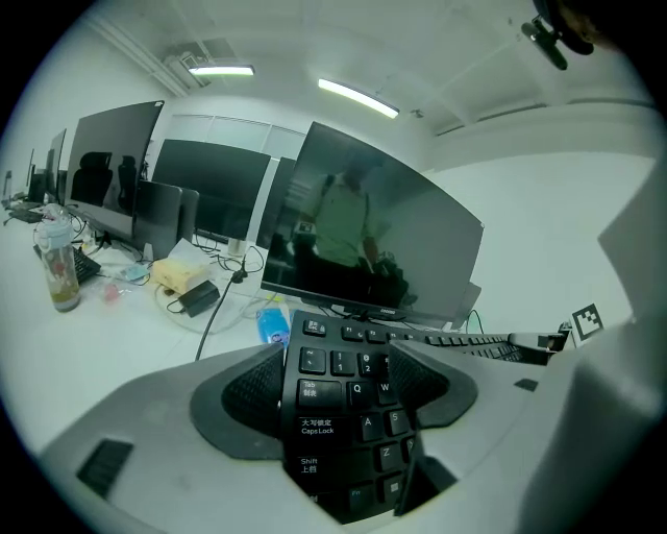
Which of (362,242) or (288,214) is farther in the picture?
(362,242)

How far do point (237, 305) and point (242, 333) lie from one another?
10.2cm

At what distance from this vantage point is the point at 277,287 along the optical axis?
0.30 m

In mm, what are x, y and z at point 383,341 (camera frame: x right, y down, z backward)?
(34, 56, -107)

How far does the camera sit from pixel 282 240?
11.33 inches

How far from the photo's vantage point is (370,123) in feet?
7.55

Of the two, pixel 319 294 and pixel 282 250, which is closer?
pixel 282 250

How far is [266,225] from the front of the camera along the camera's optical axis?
1.822ft

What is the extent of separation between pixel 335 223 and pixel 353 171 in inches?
4.59

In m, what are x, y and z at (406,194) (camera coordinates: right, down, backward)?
(0.163, -0.165, -0.330)

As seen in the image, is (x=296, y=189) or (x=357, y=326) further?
(x=296, y=189)

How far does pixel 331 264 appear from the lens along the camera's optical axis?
31.9cm

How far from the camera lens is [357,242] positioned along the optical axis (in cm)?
32.4

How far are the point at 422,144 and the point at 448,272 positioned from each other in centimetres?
360.3

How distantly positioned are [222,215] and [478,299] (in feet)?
6.71

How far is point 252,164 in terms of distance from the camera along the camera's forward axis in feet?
1.69

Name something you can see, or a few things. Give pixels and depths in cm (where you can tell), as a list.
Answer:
- charger [197, 297]: 26.9 cm
- bottle [56, 271]

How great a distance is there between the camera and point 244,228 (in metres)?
0.56
